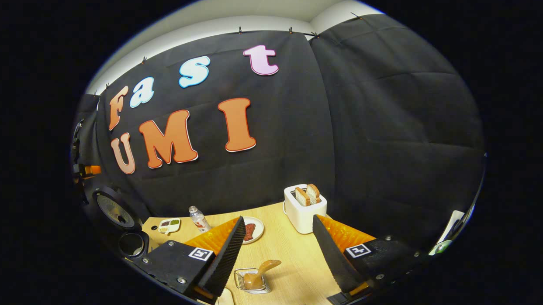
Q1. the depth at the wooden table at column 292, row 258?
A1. Roughly 34.2 centimetres.

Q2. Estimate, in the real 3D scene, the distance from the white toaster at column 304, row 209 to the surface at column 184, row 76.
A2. That's roughly 94.0 centimetres.

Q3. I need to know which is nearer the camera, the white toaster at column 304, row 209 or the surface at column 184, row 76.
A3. The white toaster at column 304, row 209, by the look of it.

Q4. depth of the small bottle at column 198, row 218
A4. The camera is 46.8 centimetres from the small bottle at column 198, row 218.

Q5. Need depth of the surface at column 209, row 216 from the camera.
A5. 68.4 centimetres from the camera.

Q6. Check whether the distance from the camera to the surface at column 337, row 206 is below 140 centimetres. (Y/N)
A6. Y

